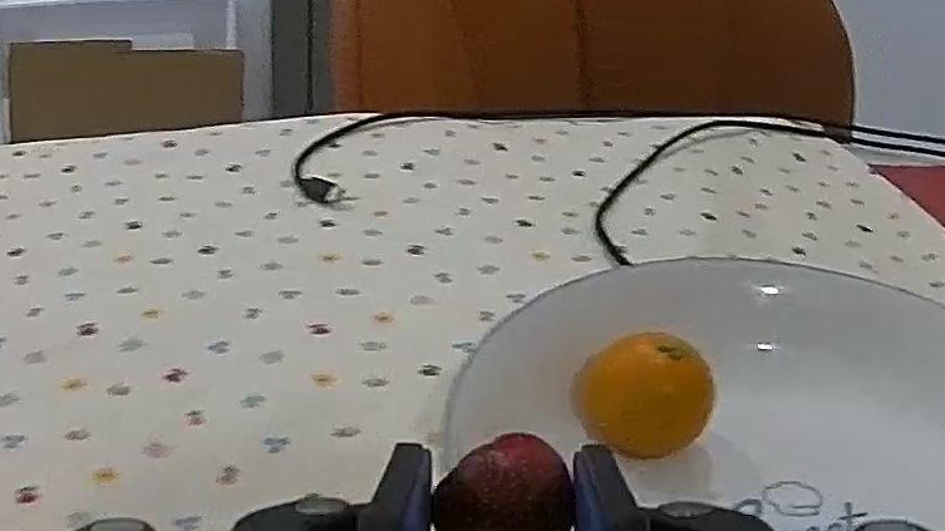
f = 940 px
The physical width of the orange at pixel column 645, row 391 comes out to 4.1 cm.
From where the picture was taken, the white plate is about 30.5 cm away.
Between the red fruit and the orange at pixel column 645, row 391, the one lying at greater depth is the orange.
